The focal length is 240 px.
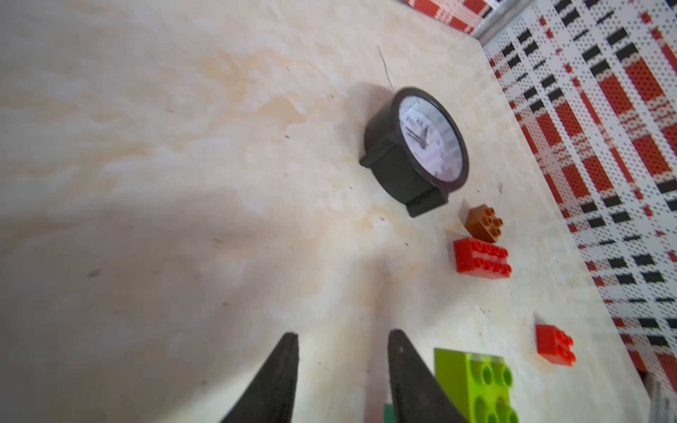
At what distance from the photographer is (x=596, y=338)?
36.6 centimetres

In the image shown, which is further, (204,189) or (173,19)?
(173,19)

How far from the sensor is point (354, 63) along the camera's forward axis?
0.264 m

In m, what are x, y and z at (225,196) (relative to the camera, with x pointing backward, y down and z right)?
(-0.151, -0.008, -0.074)

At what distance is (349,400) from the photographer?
0.498 ft

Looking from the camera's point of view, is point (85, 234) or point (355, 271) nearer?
point (85, 234)

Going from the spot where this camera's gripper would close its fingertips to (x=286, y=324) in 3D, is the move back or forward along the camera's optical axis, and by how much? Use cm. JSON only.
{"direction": "forward", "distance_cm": 5.1}

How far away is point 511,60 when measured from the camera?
0.547 meters

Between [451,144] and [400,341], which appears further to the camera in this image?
[451,144]

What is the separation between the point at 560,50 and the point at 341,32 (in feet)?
1.647

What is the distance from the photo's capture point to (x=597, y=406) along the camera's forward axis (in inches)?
12.10

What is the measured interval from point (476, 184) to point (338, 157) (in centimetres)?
21.8

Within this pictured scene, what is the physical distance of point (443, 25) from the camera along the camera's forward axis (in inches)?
17.37

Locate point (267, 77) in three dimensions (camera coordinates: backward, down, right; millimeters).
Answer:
(-196, -102, -62)

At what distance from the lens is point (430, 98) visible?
244mm

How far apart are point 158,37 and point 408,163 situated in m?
0.197

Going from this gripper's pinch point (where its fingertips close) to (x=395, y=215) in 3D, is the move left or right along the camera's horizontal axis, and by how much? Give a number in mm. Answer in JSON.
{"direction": "right", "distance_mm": 51}

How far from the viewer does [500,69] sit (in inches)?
22.27

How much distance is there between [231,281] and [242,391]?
0.177ft

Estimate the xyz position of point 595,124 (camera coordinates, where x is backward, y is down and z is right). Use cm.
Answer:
(-45.8, -15.2, 48.9)

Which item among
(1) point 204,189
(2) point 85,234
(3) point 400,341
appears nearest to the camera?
(3) point 400,341

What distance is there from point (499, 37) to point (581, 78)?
194mm

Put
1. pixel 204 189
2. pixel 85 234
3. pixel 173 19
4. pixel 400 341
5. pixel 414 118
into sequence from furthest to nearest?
pixel 414 118
pixel 173 19
pixel 204 189
pixel 85 234
pixel 400 341

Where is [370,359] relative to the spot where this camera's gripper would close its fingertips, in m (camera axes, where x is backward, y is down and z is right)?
(-0.072, 0.048, 0.020)

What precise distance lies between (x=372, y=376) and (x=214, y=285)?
0.389ft

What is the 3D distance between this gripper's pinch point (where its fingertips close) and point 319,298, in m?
0.069

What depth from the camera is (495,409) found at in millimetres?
108
